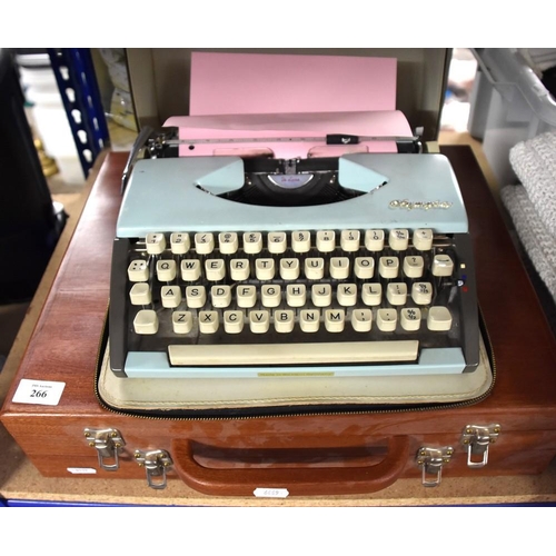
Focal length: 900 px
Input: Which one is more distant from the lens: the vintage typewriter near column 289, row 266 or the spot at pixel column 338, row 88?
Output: The spot at pixel column 338, row 88
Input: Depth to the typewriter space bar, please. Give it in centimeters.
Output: About 67.9 cm
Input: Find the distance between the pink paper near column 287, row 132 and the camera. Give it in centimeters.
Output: About 75.9 cm
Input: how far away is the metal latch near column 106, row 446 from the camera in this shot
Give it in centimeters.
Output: About 70.7 cm
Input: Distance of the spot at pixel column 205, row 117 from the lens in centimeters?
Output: About 77.7 cm
